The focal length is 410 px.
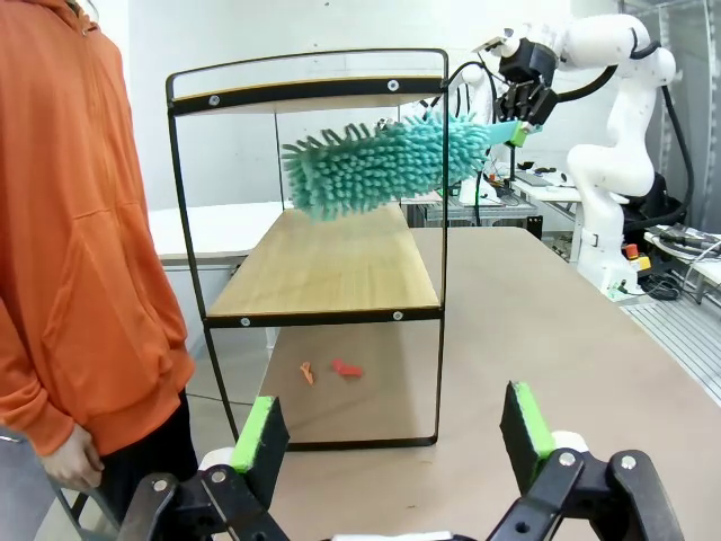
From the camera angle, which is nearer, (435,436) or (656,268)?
(435,436)

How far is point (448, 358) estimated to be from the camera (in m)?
0.535

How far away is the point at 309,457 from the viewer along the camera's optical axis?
1.266ft

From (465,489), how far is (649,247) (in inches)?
48.40

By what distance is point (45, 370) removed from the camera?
35.5cm

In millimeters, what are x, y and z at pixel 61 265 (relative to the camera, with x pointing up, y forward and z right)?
(29, 369, -348)

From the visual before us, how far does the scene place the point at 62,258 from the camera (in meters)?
0.369

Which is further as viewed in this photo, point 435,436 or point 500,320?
point 500,320

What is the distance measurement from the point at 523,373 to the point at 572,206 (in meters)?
2.009

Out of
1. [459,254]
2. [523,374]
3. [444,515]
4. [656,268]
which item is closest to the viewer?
[444,515]

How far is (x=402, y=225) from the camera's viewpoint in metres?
0.548

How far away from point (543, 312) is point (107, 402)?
661mm

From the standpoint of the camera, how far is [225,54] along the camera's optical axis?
2629 mm

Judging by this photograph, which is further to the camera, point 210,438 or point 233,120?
point 233,120

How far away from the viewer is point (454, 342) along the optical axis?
1.895 ft

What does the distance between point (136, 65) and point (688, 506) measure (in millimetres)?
2263

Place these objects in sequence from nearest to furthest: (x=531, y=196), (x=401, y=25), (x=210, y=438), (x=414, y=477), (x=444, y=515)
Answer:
1. (x=444, y=515)
2. (x=414, y=477)
3. (x=210, y=438)
4. (x=531, y=196)
5. (x=401, y=25)

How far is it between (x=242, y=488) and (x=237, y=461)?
0.56 inches

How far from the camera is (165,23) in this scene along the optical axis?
65.93 inches

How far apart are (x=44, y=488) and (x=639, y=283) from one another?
211.2 centimetres

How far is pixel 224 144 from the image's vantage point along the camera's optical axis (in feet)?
9.504

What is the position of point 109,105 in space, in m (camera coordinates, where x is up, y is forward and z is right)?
(0.256, 0.441, -0.357)

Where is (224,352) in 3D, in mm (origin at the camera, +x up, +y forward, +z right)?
(-317, 2014, -751)
